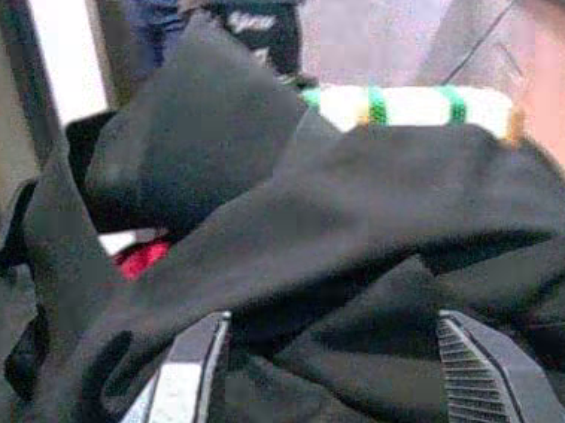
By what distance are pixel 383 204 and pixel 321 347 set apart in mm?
53

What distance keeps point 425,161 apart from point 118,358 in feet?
0.429

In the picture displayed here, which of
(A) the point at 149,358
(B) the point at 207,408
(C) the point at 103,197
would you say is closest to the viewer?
(B) the point at 207,408

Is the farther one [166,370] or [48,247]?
[48,247]

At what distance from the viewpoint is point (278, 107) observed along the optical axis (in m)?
0.244

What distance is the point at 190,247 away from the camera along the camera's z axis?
0.719 feet

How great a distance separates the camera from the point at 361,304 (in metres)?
0.191

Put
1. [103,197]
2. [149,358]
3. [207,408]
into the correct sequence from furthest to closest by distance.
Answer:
1. [103,197]
2. [149,358]
3. [207,408]

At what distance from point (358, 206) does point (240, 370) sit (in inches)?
2.71

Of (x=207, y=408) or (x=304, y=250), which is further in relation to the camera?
(x=304, y=250)

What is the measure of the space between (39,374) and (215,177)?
4.18 inches

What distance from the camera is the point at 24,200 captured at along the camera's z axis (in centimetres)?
31.9

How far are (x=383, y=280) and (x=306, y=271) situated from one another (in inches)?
0.99

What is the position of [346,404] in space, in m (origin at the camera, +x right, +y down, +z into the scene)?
(0.021, 0.064, 0.195)

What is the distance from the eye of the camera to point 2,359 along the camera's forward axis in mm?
238

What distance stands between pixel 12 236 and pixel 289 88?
0.524 feet

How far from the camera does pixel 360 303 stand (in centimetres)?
19.1

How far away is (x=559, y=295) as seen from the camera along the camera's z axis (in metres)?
0.218

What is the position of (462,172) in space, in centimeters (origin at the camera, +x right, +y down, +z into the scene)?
(6.7, -1.4, 22.6)

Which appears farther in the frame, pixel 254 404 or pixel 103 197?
pixel 103 197

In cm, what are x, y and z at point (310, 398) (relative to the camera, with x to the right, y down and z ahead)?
(0.9, 6.1, 19.3)

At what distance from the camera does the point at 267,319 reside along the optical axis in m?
0.202

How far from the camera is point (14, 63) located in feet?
3.755
